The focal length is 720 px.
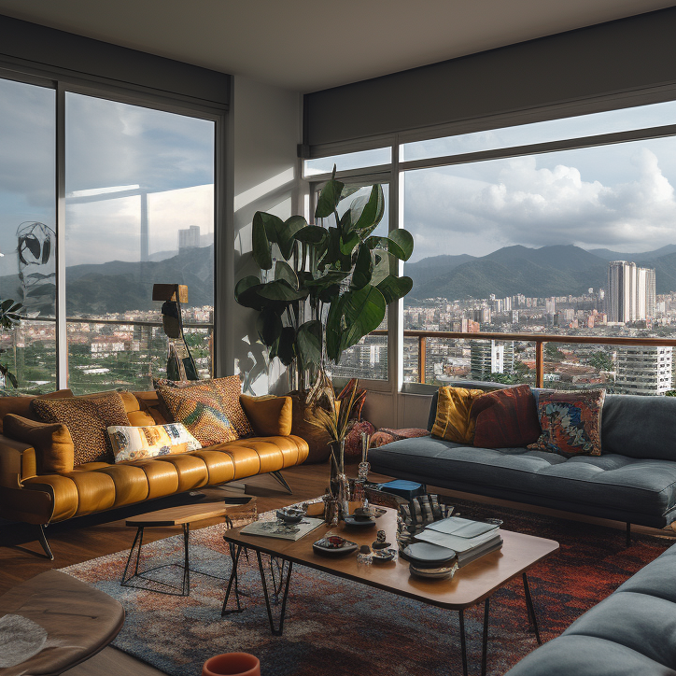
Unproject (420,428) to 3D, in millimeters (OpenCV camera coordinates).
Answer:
(697, 759, 6013)

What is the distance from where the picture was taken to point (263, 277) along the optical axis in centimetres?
645

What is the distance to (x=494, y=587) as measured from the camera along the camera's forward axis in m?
2.29

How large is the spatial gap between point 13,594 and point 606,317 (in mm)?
4680

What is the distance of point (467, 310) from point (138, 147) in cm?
297

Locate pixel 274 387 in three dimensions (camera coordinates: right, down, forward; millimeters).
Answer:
(-577, 458, 6743)

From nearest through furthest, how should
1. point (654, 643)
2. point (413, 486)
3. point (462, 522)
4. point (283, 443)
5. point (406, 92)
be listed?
point (654, 643) → point (462, 522) → point (413, 486) → point (283, 443) → point (406, 92)

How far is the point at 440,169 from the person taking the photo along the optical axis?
6215 mm

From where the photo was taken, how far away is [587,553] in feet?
11.9

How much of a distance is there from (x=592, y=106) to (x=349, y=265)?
2.19m

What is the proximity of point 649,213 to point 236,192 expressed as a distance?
3386mm

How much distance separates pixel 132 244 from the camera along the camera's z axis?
578 cm

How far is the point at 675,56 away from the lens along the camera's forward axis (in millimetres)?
4508

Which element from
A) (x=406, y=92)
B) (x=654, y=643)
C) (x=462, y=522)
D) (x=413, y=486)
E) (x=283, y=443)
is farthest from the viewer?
(x=406, y=92)

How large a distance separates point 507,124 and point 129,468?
361 centimetres

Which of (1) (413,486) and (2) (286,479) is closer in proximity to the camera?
(1) (413,486)

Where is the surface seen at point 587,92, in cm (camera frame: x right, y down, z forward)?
(172, -169, 492)

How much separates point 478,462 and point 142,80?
12.6ft

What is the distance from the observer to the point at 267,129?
6.51 meters

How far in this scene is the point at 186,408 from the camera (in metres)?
4.90

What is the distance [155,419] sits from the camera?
16.2ft

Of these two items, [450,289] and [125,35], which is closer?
[125,35]

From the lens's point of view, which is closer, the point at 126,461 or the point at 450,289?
the point at 126,461
